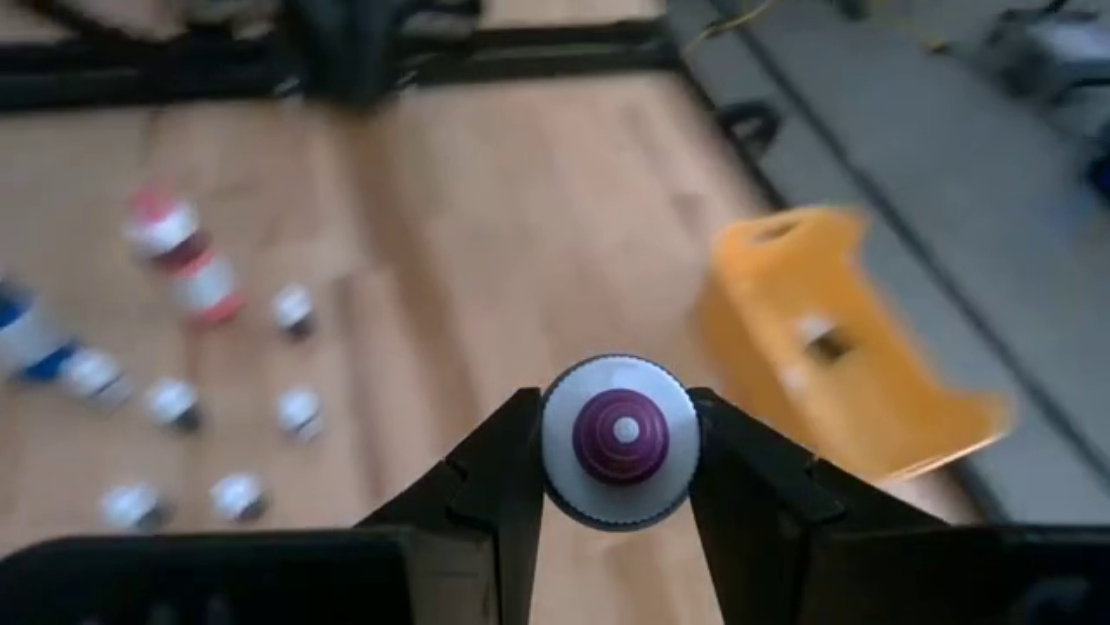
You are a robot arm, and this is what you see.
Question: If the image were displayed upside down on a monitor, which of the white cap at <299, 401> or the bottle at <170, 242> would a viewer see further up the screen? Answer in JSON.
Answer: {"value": "the white cap"}

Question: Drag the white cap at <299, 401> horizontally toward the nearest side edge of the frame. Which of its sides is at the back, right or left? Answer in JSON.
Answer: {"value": "right"}

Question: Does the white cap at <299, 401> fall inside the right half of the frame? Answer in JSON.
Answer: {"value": "no"}

